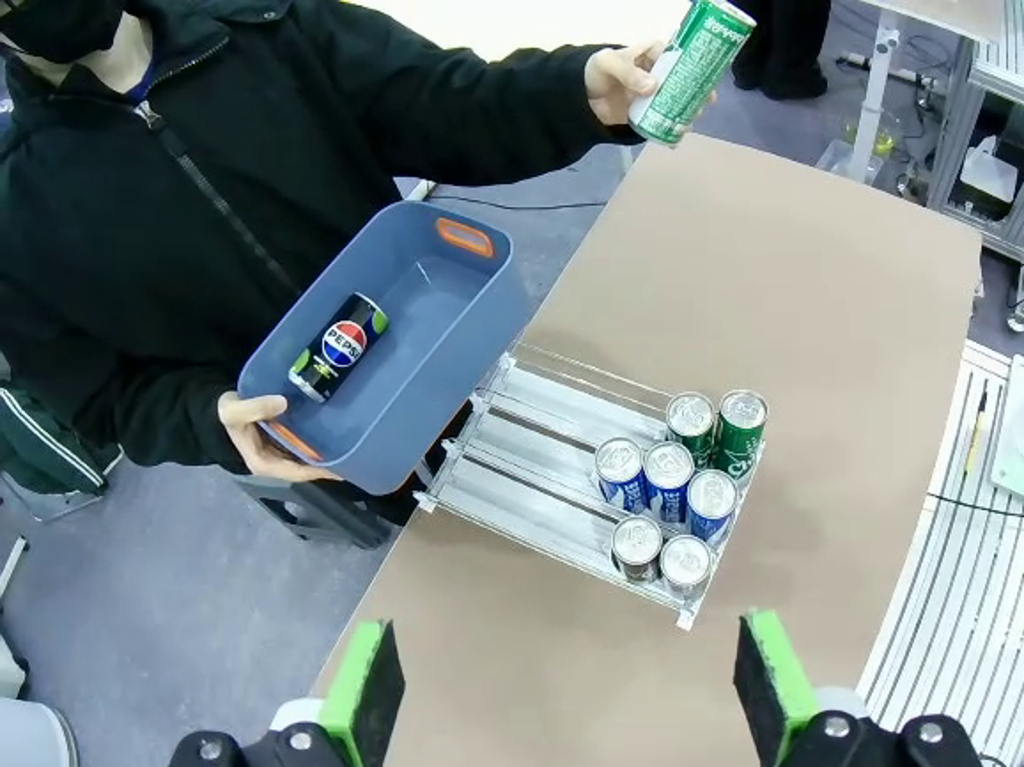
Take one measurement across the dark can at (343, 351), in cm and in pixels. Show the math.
Physical size ≈ 5.0 cm
Endpoints: (321, 333), (357, 363)
Size in the image = √((357 - 321)² + (363 - 333)²) = 47 px
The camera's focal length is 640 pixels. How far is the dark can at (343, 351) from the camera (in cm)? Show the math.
Distance from the camera = focal length × physical size / size in the image = 640 × 5.0 / 47 = 68.1 cm
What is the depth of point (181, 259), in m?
0.564
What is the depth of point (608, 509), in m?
0.780
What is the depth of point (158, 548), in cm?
187.4
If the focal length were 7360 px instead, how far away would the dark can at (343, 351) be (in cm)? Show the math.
Distance from the camera = focal length × physical size / size in the image = 7360 × 5.0 / 47 = 783.0 cm
